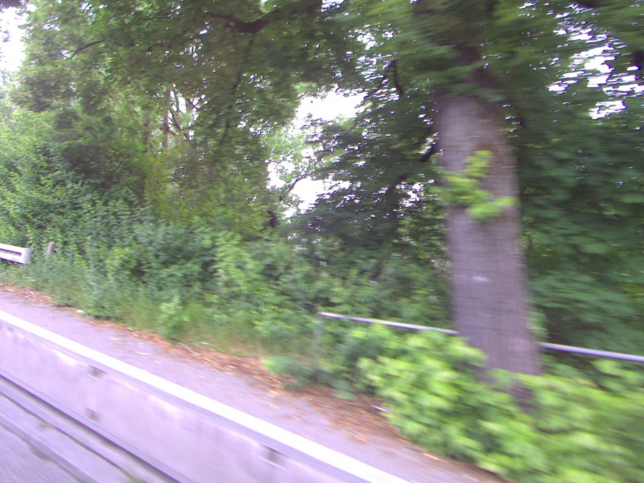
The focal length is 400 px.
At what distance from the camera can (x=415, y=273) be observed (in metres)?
5.03

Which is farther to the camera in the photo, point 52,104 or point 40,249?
point 40,249

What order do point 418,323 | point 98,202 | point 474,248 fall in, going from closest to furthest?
point 474,248 → point 418,323 → point 98,202

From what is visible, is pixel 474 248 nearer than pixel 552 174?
Yes

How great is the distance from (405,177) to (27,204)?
8.17 meters

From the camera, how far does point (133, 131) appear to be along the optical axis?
996 cm

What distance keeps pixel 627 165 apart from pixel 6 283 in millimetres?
10086

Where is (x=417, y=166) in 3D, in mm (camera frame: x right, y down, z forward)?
(1223, -924, 5176)

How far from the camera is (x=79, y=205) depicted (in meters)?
8.02

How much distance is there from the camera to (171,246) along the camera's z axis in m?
6.46

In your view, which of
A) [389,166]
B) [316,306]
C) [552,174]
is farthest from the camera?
[389,166]

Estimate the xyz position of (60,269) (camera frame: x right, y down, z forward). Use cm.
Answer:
(-455, 47, 671)

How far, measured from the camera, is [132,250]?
22.7 ft

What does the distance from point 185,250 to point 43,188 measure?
166 inches

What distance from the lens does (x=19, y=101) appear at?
6.40 meters

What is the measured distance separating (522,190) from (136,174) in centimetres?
805

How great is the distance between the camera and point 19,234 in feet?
27.3

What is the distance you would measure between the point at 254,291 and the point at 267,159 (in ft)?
12.8

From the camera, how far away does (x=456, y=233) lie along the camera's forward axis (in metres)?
3.44

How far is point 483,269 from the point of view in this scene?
324cm

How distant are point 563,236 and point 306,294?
292cm

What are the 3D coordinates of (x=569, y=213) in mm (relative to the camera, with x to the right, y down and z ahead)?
(2623, -280, 4354)
